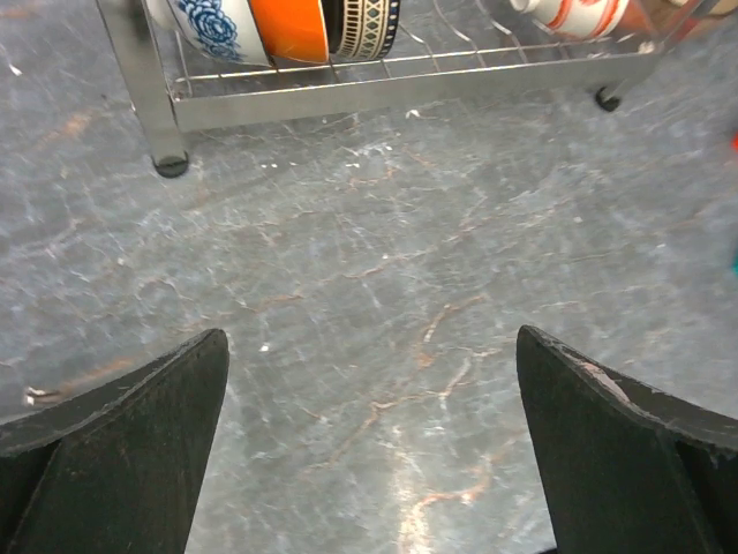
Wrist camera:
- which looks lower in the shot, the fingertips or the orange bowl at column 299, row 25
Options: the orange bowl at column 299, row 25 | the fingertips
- the fingertips
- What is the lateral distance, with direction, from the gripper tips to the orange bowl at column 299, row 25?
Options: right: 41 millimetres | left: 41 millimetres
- left: 41 millimetres
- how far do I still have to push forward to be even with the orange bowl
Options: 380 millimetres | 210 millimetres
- 210 millimetres
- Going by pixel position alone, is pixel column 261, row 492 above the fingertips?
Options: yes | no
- no
